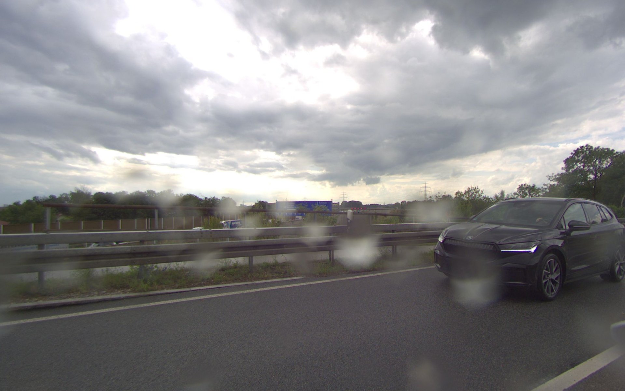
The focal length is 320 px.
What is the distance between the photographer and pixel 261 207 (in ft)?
33.3

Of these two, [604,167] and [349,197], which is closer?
[349,197]

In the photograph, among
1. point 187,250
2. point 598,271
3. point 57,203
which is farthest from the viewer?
point 57,203

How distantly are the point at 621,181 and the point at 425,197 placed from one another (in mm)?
28909

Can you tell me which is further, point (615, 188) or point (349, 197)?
point (615, 188)

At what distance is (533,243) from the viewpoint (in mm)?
5576

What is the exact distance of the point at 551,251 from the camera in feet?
17.9

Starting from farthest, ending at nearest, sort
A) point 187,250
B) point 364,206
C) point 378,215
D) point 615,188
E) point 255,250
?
point 615,188 → point 378,215 → point 364,206 → point 255,250 → point 187,250

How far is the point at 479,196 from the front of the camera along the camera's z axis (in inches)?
2445

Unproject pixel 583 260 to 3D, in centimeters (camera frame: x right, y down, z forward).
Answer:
(472, 106, 564)

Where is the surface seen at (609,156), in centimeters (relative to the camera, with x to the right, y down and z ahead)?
(4616, -618, 5029)

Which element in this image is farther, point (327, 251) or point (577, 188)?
point (577, 188)

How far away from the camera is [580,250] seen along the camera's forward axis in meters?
5.63

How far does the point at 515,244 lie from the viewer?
19.2 ft

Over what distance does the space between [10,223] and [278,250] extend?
9177cm

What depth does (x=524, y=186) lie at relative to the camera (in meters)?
59.2

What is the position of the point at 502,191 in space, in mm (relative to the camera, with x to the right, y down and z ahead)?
(31431, -986, 53685)

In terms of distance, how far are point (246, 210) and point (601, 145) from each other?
217ft

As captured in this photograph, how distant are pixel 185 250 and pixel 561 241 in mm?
6592

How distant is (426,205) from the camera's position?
2455 inches

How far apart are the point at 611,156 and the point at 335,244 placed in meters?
66.3

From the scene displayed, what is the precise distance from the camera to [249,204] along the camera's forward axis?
37.4ft

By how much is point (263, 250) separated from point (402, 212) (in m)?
8.46
